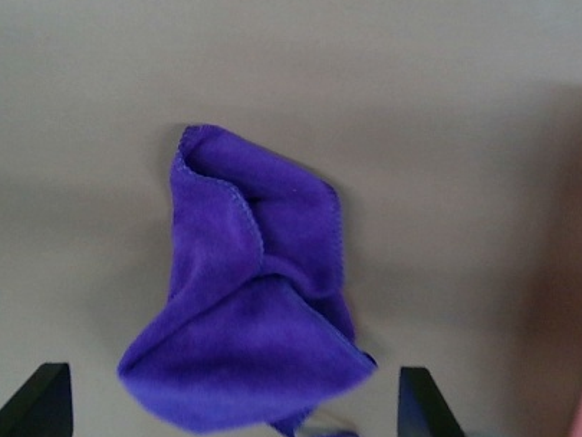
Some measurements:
Is the gripper's aim off the cloth at (250, 339) by no more than 20 mm? Answer yes or no.
no
Compute the distance along the gripper's forward axis from the finger tips to the cloth at (250, 339). Answer in mm.
roughly 124 mm
